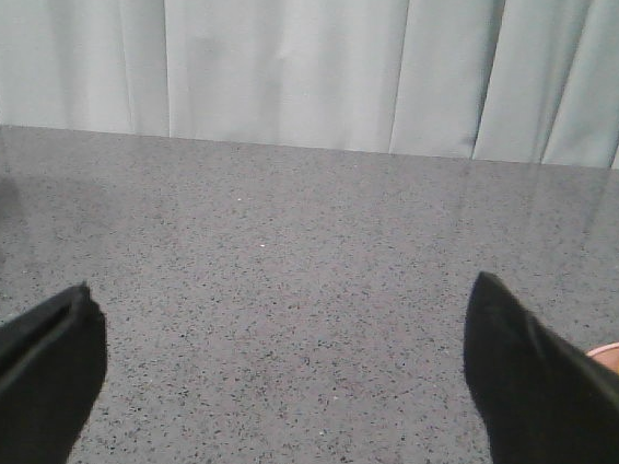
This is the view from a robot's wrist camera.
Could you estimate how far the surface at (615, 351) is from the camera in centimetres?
38.9

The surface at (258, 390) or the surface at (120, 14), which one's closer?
surface at (258, 390)

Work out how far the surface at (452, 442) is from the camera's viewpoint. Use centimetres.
33.8

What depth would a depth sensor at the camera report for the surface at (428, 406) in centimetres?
36.2

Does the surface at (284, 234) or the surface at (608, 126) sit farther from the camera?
surface at (608, 126)

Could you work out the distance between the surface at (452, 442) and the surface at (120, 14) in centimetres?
63.9

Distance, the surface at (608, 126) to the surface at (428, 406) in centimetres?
56.7

